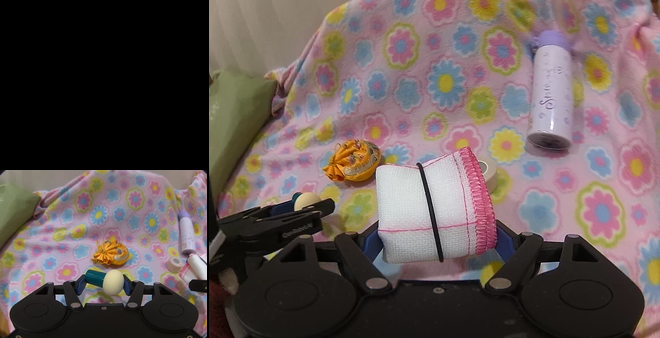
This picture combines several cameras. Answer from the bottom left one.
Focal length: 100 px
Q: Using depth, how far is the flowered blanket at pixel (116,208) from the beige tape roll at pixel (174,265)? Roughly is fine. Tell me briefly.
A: It comes to 0.24 m.
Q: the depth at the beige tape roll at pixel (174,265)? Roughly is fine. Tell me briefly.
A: About 0.21 m.
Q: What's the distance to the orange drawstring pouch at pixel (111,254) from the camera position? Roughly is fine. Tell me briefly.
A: I'd say 0.22 m.
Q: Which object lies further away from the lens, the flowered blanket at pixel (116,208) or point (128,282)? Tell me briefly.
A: That would be the flowered blanket at pixel (116,208).
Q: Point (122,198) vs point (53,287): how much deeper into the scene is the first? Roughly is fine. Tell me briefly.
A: Roughly 0.19 m farther from the camera.
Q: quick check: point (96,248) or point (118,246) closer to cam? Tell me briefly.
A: Looks like point (118,246).
